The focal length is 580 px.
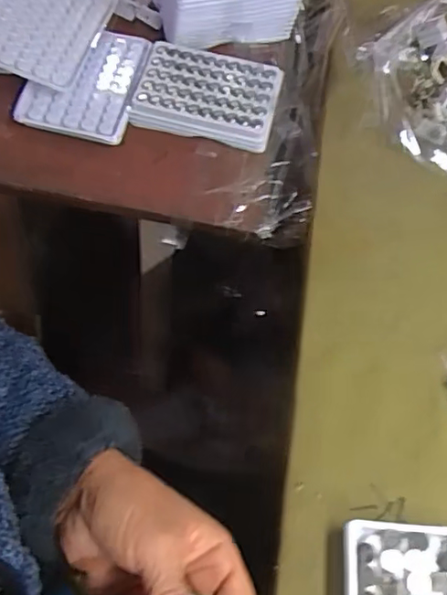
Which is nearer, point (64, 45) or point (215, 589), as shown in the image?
point (215, 589)

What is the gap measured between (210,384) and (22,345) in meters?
0.732

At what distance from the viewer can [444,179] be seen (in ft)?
1.500

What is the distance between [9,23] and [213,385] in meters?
0.729

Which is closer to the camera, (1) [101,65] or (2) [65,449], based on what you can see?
(2) [65,449]

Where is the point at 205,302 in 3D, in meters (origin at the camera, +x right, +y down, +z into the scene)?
(-0.034, 0.008, 1.080)

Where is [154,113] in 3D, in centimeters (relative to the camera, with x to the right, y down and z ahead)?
(-6.2, -16.5, 52.0)

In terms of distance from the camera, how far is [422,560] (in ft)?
1.078

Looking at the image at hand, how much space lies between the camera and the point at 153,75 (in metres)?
0.534

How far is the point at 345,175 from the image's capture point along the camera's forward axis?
18.60 inches

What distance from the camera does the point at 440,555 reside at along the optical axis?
0.331 m

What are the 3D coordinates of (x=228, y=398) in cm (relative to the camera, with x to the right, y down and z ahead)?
(1.1, 19.1, 110.2)

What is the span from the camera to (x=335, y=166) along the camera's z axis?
47.8cm

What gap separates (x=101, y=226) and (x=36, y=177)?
1.521ft

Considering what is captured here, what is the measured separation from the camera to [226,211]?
1.638 feet

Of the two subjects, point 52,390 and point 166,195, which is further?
point 166,195

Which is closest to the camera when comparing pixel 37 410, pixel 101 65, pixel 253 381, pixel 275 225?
pixel 37 410

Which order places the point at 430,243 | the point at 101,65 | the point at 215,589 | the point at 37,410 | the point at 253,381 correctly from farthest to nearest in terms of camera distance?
1. the point at 253,381
2. the point at 101,65
3. the point at 430,243
4. the point at 37,410
5. the point at 215,589

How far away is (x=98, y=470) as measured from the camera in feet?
1.049

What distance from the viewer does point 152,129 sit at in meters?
0.530

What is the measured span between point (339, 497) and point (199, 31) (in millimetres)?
443

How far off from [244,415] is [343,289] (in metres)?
0.716

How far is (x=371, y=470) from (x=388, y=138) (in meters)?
0.268
